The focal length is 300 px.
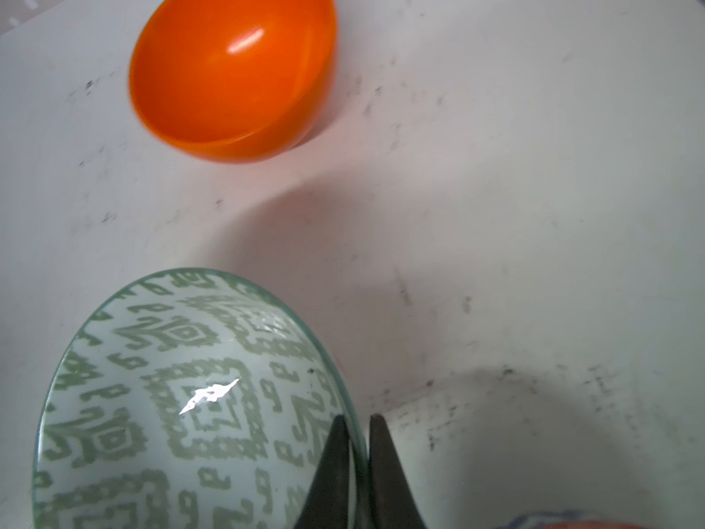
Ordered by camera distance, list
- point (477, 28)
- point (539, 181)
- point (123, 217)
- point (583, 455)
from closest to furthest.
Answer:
point (583, 455), point (539, 181), point (477, 28), point (123, 217)

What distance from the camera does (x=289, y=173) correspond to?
190 millimetres

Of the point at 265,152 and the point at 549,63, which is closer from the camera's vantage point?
the point at 265,152

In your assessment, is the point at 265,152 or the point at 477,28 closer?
the point at 265,152

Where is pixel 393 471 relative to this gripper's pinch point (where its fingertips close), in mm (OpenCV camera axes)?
(7, -4, -25)

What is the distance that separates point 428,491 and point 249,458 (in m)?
0.081

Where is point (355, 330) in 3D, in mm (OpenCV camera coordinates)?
(2, 32, 156)

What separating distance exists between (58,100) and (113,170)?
0.101m

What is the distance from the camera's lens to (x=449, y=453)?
0.136 m

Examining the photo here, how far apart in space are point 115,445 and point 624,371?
216 millimetres

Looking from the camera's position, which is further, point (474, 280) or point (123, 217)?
point (123, 217)

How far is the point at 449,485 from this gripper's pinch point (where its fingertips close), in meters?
0.071

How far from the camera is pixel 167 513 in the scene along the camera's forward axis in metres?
0.120

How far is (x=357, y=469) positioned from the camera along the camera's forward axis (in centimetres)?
8.0

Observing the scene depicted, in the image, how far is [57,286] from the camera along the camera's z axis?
0.673 ft

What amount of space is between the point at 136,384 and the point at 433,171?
0.172m

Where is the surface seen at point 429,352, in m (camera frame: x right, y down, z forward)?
(0.039, 0.040, 0.147)

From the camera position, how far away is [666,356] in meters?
0.129

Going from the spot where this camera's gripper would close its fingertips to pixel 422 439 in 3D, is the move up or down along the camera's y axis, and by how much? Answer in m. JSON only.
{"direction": "down", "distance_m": 0.027}

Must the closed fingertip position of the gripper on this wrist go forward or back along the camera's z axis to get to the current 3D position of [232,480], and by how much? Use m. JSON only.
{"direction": "forward", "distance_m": 0.033}

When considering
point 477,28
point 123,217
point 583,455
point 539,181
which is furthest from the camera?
point 123,217

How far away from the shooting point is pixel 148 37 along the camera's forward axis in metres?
0.164

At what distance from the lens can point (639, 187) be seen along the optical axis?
5.81 inches

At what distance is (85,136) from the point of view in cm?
23.6

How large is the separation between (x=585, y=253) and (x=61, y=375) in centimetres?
22.6

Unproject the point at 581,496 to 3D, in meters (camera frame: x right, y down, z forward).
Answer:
(0.097, 0.091, 0.124)

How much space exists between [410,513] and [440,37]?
23.3 centimetres
